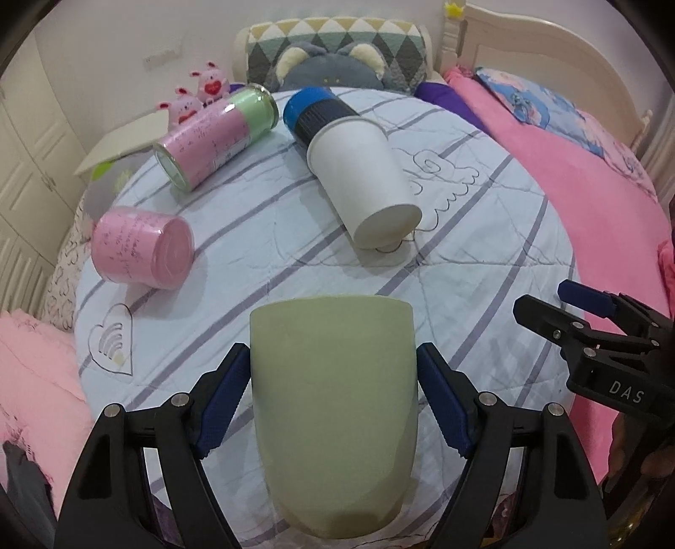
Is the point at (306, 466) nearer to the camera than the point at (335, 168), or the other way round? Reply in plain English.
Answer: It's the point at (306, 466).
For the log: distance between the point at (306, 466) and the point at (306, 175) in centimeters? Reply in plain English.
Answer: It's about 23.0 cm.
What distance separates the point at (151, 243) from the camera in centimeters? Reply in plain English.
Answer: It's roughly 14.1 cm from the lens.
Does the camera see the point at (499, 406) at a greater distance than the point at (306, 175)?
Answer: No.
